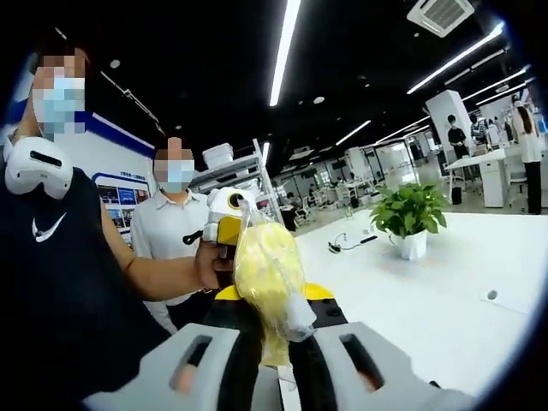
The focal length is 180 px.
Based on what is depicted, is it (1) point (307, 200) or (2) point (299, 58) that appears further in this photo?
(1) point (307, 200)

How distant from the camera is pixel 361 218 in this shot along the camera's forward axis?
152.3 cm

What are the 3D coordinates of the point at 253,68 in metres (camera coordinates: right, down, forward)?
(-0.277, -1.737, 1.875)

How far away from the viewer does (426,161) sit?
4.06m

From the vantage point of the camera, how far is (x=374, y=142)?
209.29 inches

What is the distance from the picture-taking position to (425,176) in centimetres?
410.1

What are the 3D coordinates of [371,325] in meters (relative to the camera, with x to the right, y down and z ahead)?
(0.277, 0.358, 0.375)

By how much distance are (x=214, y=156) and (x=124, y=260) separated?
2.35m

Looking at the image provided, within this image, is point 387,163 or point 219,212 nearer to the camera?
point 219,212

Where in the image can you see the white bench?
(428, 291)

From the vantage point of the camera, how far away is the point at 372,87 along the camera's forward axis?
9.150 ft

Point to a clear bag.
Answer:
[267,274]

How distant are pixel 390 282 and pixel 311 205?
5449 millimetres

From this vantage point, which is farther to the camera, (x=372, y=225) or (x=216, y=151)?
(x=216, y=151)

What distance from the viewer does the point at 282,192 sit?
5.78 meters

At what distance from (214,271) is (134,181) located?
6.940 ft

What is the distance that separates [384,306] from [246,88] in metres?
2.83

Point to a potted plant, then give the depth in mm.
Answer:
(409, 224), 481 mm

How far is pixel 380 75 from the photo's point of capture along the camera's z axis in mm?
2346

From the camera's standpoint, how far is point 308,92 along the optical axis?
275.6 cm
